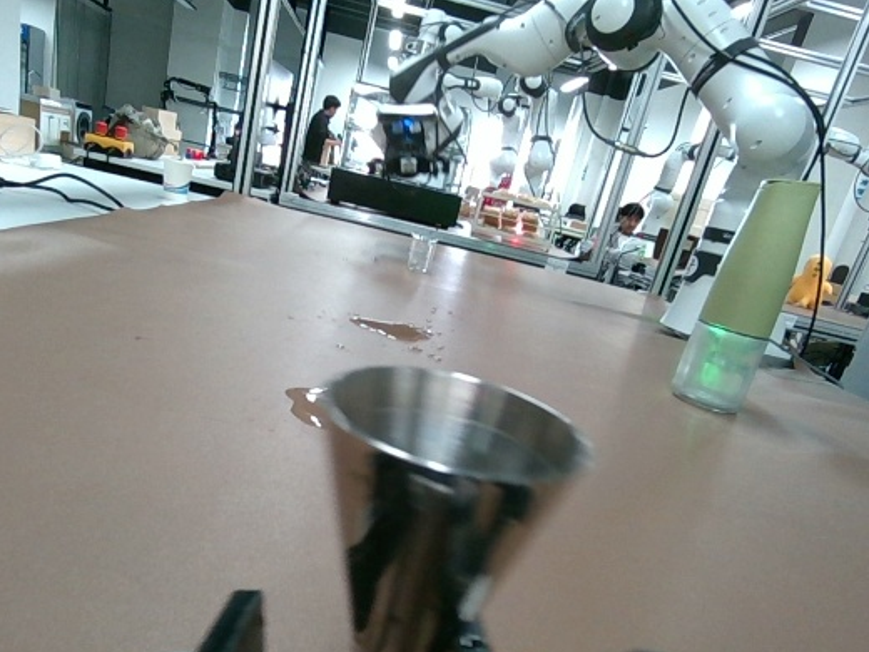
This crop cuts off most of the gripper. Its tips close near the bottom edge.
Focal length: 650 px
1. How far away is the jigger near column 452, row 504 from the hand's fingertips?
8.1 cm
